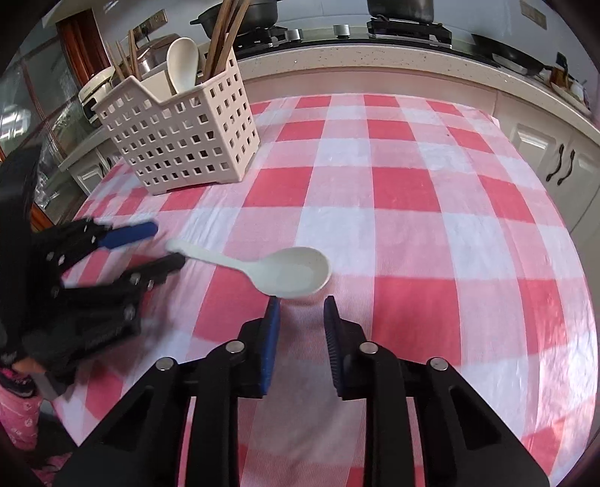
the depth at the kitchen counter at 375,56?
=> 263 mm
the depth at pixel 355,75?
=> 310 mm
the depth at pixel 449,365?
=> 62 mm
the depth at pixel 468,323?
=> 108 mm
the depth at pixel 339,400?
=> 101 mm
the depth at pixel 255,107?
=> 364 mm
